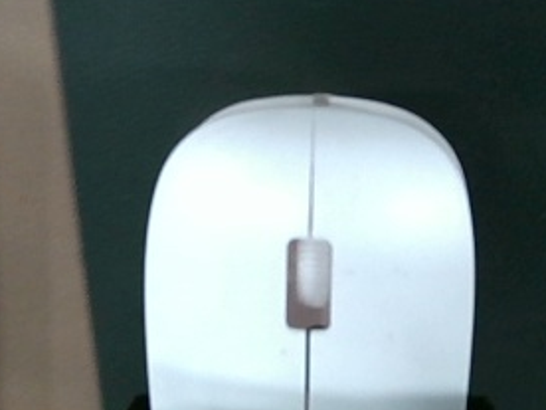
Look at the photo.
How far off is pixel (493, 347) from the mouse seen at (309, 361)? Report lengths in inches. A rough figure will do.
3 inches
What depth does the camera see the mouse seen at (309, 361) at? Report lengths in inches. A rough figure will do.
5 inches
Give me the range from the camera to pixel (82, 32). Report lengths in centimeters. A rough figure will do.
18 centimeters
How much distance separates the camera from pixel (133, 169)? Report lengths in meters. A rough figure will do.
0.19 meters
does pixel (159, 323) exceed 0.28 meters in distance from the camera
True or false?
False
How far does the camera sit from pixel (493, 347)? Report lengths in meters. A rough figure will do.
0.19 meters
